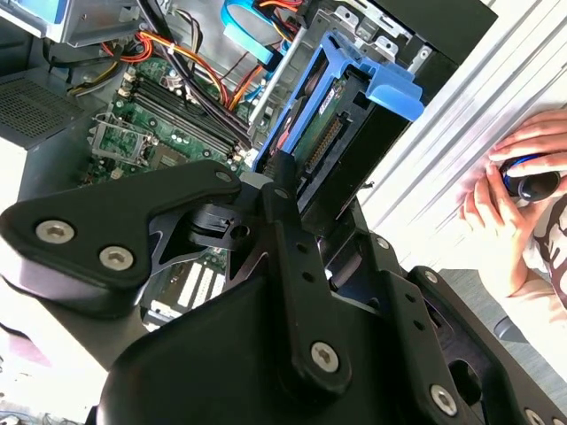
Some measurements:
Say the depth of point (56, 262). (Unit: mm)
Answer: ~61 mm
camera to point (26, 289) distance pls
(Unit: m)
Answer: ~0.064 m
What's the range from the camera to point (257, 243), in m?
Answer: ~0.104 m
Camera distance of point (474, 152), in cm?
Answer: ~45.0 cm
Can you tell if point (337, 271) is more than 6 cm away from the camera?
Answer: yes
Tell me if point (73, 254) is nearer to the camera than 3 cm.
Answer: no
